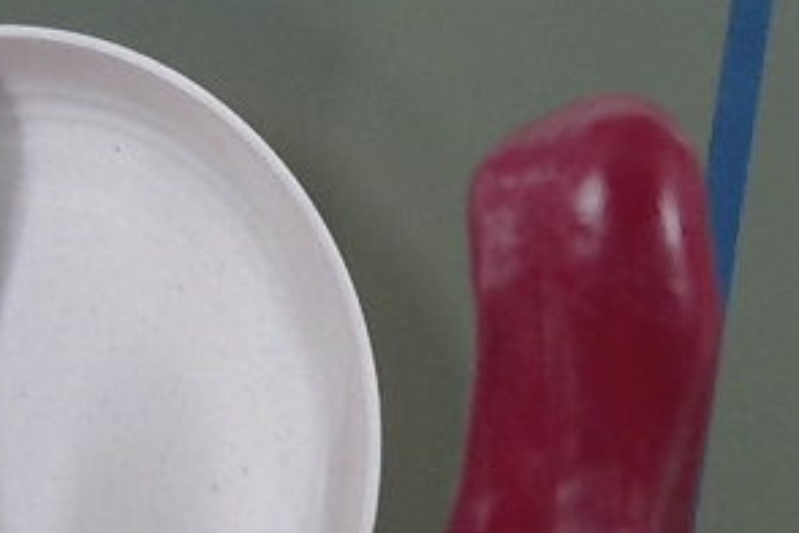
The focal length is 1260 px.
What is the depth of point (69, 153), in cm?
33.3
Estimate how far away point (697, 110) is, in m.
0.318
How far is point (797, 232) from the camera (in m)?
0.311
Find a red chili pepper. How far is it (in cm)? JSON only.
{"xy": [574, 433], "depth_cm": 14.3}
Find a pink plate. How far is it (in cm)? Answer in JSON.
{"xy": [93, 409], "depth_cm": 32.7}
